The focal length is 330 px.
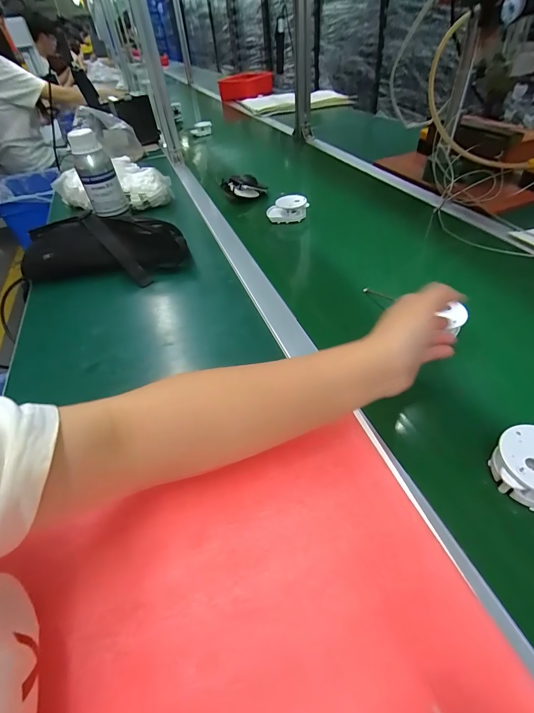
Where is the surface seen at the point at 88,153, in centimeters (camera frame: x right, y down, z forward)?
(-34.5, -39.3, 64.4)

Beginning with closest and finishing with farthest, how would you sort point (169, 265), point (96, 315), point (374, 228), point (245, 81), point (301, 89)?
point (96, 315) < point (169, 265) < point (374, 228) < point (301, 89) < point (245, 81)

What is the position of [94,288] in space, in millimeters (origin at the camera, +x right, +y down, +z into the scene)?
(-300, -118, 579)

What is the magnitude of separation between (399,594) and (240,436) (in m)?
0.153

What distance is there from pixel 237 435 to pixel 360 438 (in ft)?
0.364

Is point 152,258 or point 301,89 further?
point 301,89

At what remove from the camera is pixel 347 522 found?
0.852 ft

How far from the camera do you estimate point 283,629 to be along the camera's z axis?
0.219 metres

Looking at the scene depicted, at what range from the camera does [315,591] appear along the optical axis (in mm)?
232

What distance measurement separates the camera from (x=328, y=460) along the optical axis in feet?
0.962

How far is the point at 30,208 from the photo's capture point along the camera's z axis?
1.453 m

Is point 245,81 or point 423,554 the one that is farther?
point 245,81

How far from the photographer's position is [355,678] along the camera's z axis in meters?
0.198

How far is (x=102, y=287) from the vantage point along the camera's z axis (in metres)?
0.578

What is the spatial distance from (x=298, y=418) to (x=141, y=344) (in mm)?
279

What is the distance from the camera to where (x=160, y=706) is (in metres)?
0.201

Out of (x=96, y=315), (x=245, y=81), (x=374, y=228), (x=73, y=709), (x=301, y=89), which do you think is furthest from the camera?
(x=245, y=81)

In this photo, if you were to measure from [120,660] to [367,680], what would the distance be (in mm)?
159

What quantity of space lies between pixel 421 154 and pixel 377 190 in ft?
0.624

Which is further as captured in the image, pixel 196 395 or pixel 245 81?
pixel 245 81

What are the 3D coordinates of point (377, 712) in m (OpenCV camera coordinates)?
(0.062, 0.200, 0.187)

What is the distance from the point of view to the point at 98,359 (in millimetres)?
453
